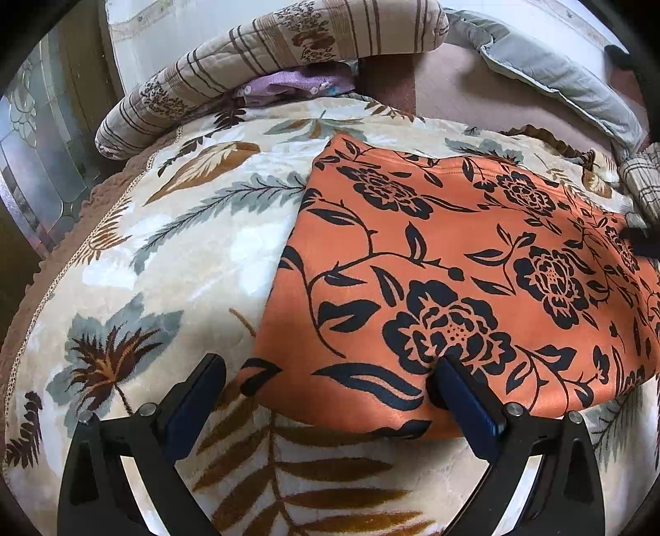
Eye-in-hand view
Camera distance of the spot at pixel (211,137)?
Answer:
35.0 cm.
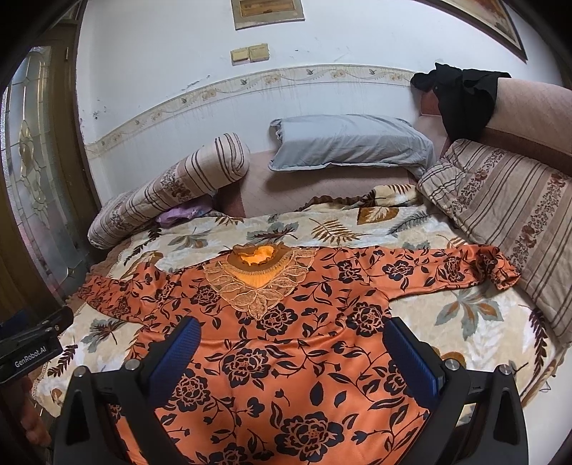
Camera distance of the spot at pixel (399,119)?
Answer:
80.1 cm.
